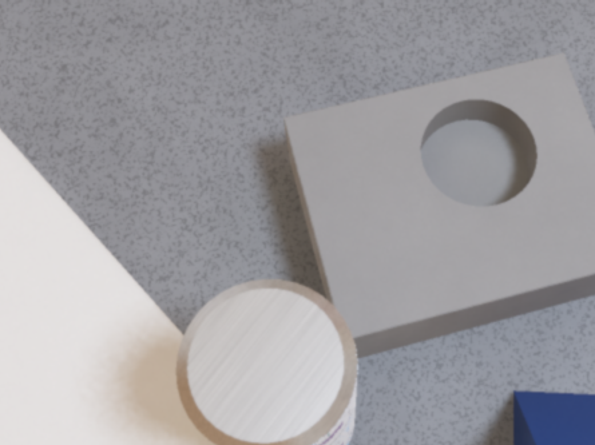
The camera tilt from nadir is 20 deg.
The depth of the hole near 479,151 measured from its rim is 0.8 inches.
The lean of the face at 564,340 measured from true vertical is 90 deg.
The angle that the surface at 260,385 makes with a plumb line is 90 deg.
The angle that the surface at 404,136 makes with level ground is 0 deg.
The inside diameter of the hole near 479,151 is 2.0 inches.
